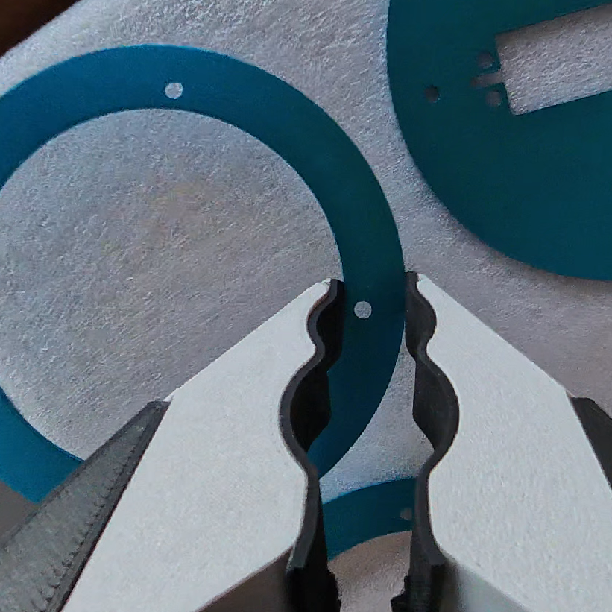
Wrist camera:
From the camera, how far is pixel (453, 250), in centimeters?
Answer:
16.1cm
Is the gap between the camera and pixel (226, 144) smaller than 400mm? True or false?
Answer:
true
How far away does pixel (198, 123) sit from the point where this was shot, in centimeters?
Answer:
16.8cm
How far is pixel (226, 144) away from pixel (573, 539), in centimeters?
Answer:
13.3cm
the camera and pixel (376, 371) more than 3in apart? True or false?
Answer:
true
